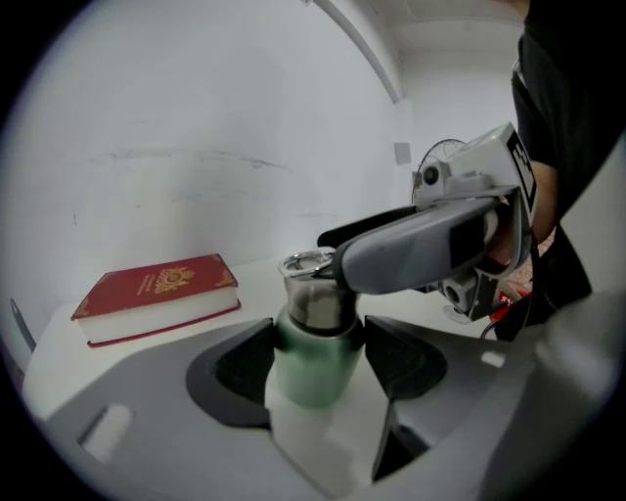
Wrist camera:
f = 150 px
estimated depth of point (276, 332) (centimetres): 10
point (225, 235) depth value (centimetres): 35
point (386, 218) depth value (centimetres): 13
point (261, 235) camera range (centimetres): 43
point (198, 233) distance from lens (centimetres): 30
point (312, 197) vs point (415, 224) depth delta (centimetres): 49
